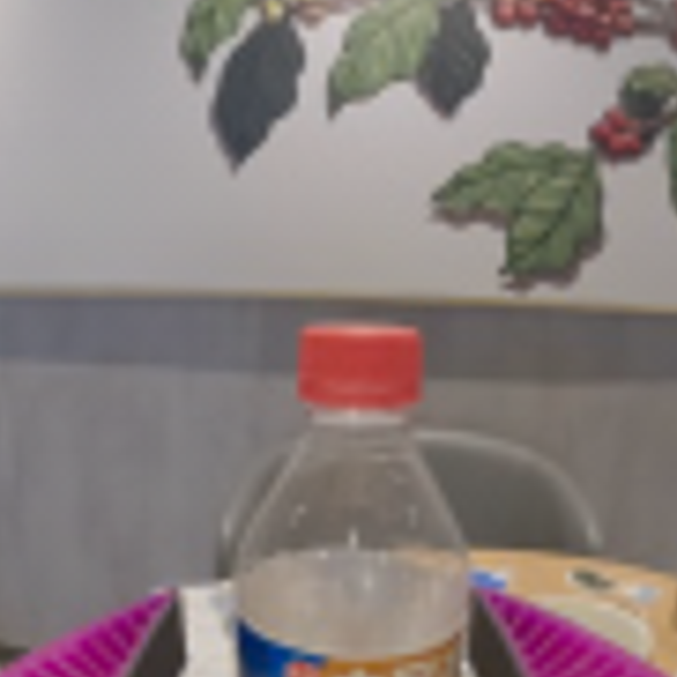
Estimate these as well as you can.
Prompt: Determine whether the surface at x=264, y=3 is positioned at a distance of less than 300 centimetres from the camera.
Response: Yes

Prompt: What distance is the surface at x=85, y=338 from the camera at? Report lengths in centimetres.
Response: Estimated at 139.8 centimetres.

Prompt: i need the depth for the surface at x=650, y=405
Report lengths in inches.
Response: That's 53.7 inches.

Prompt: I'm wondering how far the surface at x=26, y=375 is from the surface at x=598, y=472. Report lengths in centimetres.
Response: approx 134.3 centimetres

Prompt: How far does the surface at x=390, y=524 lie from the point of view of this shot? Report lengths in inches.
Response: Roughly 5.7 inches from the viewpoint.

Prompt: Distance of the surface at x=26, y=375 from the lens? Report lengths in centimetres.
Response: Close to 140.8 centimetres.

